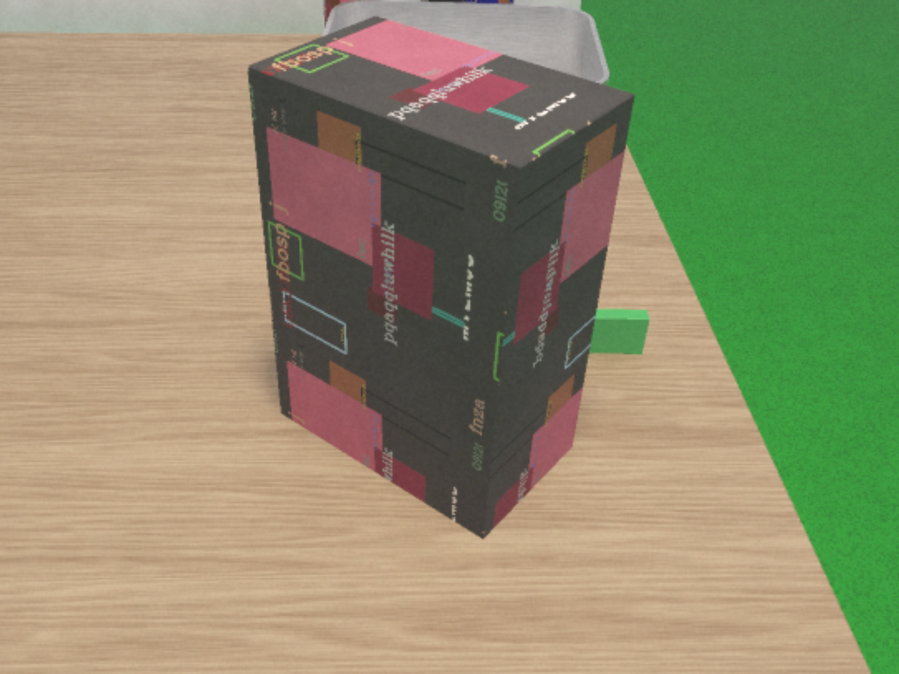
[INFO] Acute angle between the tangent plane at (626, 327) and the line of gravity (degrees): 2
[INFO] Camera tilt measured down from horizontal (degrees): 38
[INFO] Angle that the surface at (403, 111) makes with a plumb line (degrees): 89
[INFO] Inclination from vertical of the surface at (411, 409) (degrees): 0
